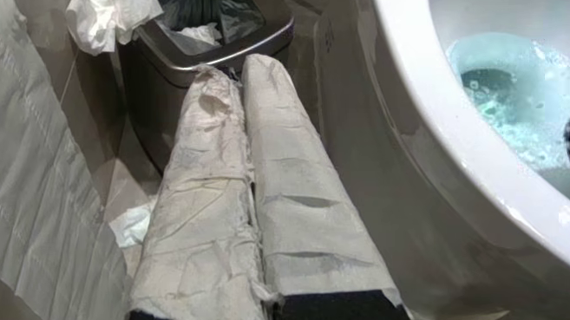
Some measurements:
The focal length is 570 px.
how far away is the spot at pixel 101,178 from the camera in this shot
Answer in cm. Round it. Approximately 81 cm.
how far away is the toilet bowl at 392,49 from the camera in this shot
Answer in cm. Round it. Approximately 49 cm.
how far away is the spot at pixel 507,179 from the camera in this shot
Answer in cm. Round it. Approximately 43 cm.
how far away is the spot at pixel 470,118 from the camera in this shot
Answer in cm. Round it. Approximately 46 cm.
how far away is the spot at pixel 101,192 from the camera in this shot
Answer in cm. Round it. Approximately 82 cm.
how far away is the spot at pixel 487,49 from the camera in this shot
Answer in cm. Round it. Approximately 73 cm.
